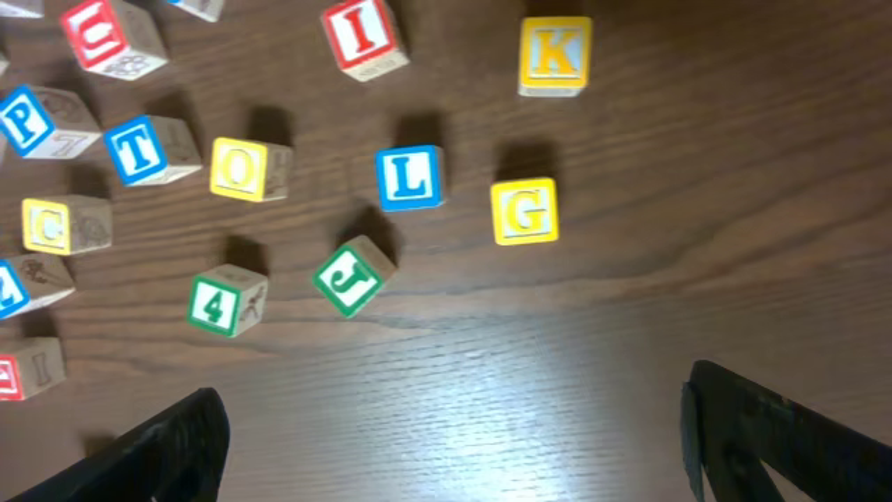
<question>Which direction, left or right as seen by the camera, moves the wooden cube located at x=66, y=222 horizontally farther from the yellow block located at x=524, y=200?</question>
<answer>Left.</answer>
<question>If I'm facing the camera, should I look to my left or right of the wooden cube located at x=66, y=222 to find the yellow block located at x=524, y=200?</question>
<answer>Left.</answer>
